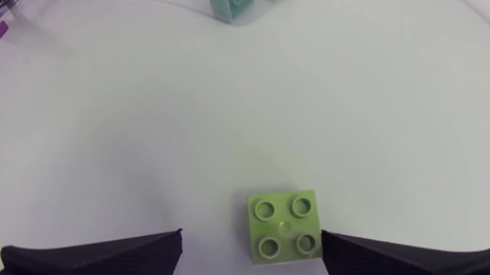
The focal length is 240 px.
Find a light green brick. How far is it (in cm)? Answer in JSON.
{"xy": [285, 226], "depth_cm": 10.6}
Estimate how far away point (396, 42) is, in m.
0.166
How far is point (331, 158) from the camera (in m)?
0.134
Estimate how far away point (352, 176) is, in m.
0.131
